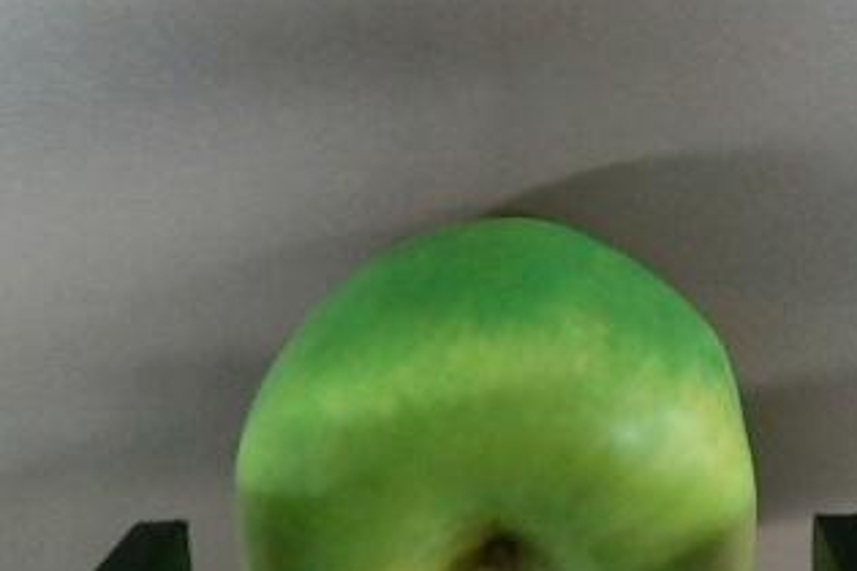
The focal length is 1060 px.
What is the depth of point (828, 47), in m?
0.18
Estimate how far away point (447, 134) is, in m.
0.19
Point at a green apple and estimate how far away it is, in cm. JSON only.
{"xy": [496, 463], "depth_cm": 14.0}
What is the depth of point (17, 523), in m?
0.22
